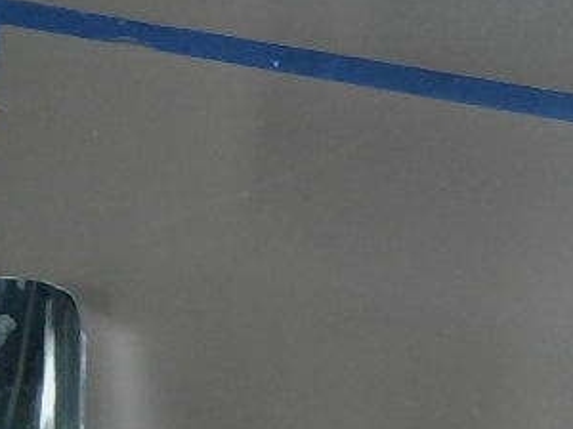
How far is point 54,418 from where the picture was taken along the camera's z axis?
34.0cm

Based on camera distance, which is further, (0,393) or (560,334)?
(0,393)

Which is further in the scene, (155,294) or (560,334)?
(155,294)

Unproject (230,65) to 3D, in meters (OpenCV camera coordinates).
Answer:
(-0.020, -0.056, 0.339)

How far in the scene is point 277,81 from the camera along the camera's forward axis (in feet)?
1.10

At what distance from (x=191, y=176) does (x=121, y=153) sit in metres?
0.03

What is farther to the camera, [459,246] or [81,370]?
[81,370]

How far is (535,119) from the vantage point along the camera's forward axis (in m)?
0.31

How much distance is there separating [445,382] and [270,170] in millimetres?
102

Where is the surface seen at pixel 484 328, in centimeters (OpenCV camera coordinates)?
(7.2, 4.2, 31.4)

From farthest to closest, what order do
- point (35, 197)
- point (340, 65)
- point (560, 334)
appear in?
point (35, 197) > point (340, 65) > point (560, 334)

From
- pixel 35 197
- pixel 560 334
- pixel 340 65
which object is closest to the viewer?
pixel 560 334

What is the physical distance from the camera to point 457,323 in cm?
31.6

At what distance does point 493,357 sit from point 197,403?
11.2 centimetres

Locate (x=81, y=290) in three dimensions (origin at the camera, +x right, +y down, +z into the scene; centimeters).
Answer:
(-7.7, 2.9, 34.7)

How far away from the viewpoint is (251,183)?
1.099 ft

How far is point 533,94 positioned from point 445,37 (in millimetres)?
39

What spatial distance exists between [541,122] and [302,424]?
142 mm

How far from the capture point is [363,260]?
32.5 cm

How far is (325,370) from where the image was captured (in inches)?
12.83

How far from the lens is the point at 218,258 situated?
336 millimetres

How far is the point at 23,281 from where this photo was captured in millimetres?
347

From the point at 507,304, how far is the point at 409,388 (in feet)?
0.15
